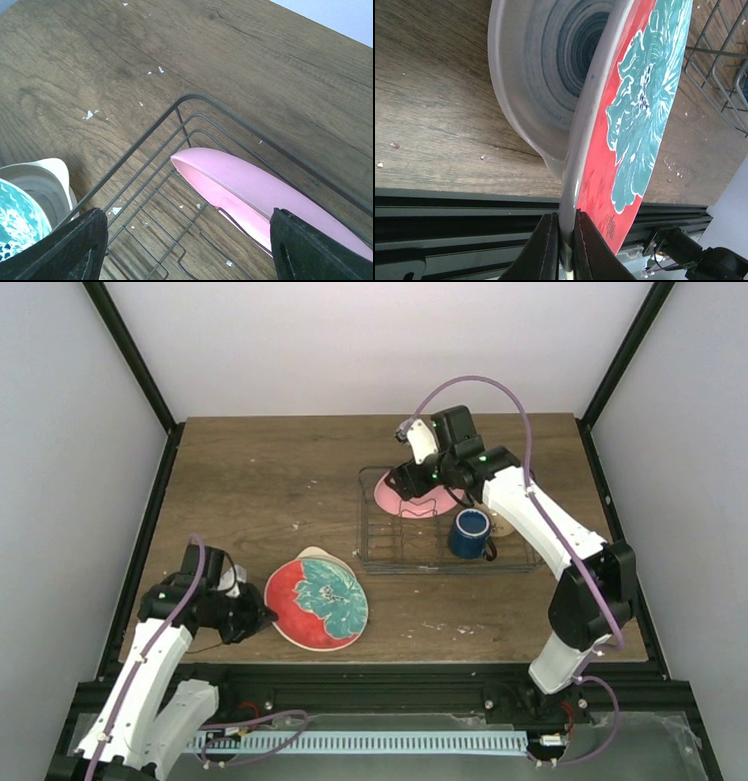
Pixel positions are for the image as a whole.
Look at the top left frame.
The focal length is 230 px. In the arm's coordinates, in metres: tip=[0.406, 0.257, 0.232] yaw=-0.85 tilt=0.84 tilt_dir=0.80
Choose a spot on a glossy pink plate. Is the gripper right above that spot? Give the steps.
Glossy pink plate: at (250, 187)
Spot straight below the gripper: (202, 231)
Error right in the image ≈ 0.030 m
Error up in the image ≈ 0.018 m
Image right, in the arm's axes = (cos(yaw), sin(yaw)) = (cos(-0.85), sin(-0.85)) = (0.660, -0.751)
Image up, in the arm's axes = (-sin(yaw), cos(yaw)) = (0.751, 0.660)
Move = error right × image right + error up × image up = 0.030 × (0.660, -0.751) + 0.018 × (0.751, 0.660) = (0.033, -0.011) m
Goal = tip + move = (0.406, 0.257) + (0.033, -0.011) = (0.439, 0.246) m
Length of the move = √(0.033² + (-0.011)²) = 0.035 m
Lined up (within 0.02 m)? 0.035 ≥ 0.02, so no
